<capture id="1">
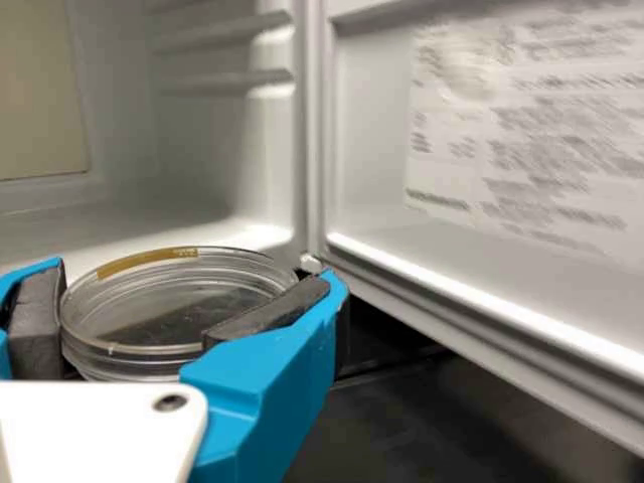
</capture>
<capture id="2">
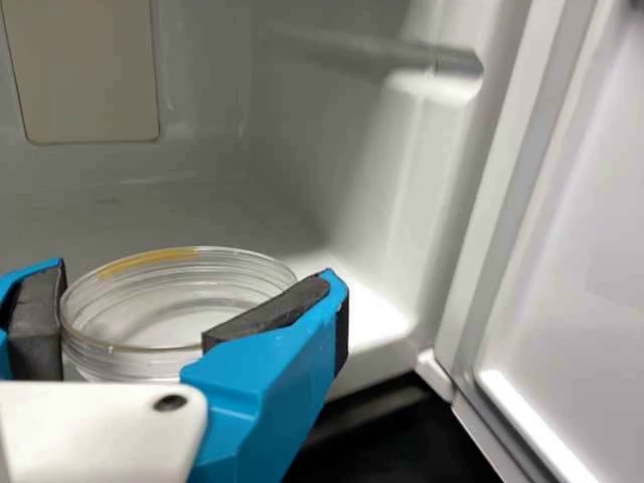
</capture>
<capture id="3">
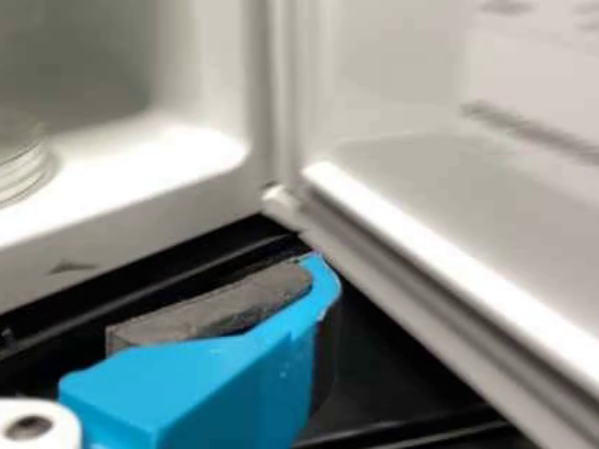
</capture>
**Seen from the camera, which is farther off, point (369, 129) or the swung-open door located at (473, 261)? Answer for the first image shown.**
That would be point (369, 129).

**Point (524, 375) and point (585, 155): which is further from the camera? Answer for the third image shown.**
point (524, 375)

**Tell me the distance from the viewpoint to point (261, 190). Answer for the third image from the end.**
Roughly 45.0 cm from the viewpoint.

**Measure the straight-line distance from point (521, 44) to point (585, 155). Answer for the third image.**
It comes to 3.2 cm.

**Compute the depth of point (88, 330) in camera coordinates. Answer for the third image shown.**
Around 30.0 cm.

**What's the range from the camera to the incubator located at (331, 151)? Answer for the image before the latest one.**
Approximately 33.0 cm.

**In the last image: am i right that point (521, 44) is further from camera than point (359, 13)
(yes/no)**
No

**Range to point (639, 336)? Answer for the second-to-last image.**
15.4 cm.

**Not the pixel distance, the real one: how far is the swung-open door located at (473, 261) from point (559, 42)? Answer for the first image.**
Straight line: 12.2 cm.

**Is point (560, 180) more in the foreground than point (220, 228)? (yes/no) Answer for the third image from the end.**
Yes

